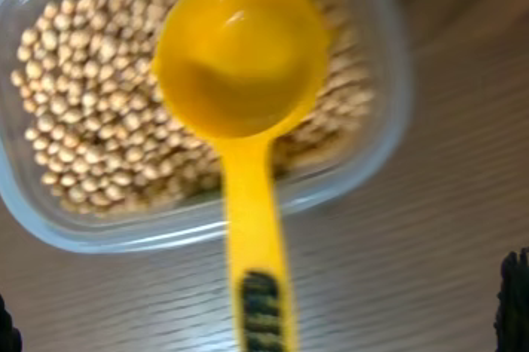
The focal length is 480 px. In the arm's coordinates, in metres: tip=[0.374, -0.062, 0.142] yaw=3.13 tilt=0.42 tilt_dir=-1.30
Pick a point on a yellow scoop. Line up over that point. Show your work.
Yellow scoop: pixel (245, 37)
Where the gripper would land: (266, 248)
Error right in the image ≈ -0.010 m
Error up in the image ≈ 0.077 m
Image right, in the arm's axes = (cos(yaw), sin(yaw)) = (cos(3.13), sin(3.13)) = (-1.000, 0.012)
Image up, in the arm's axes = (-sin(yaw), cos(yaw)) = (-0.012, -1.000)
Move = error right × image right + error up × image up = -0.010 × (-1.000, 0.012) + 0.077 × (-0.012, -1.000) = (0.009, -0.077) m
New position = tip + move = (0.374, -0.062) + (0.009, -0.077) = (0.383, -0.139) m
Distance to move = √(0.009² + (-0.077)²) = 0.078 m
Lined up already (within 0.02 m)? 0.078 ≥ 0.02, so no
